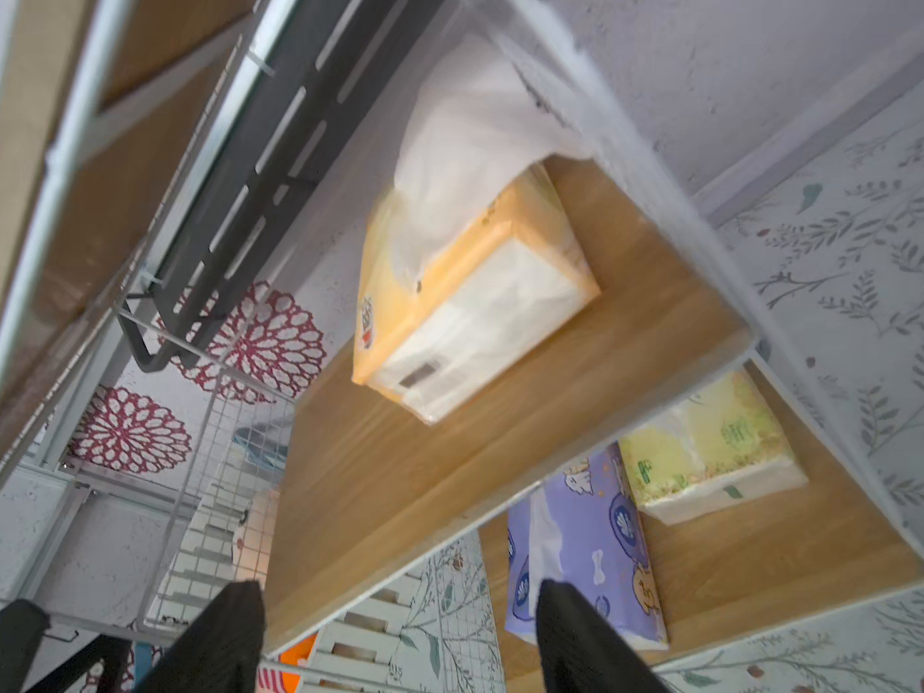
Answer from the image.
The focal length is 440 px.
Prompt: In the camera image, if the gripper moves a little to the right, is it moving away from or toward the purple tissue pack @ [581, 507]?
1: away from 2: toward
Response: 2: toward

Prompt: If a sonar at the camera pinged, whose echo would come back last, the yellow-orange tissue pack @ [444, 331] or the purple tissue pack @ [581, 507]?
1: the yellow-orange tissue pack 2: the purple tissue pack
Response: 2: the purple tissue pack

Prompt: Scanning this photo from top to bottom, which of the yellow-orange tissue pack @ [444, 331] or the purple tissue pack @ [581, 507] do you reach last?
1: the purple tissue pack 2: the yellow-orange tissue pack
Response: 1: the purple tissue pack

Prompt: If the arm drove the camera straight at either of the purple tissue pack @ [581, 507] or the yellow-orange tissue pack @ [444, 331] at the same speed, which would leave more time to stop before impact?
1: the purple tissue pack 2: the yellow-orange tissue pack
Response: 1: the purple tissue pack

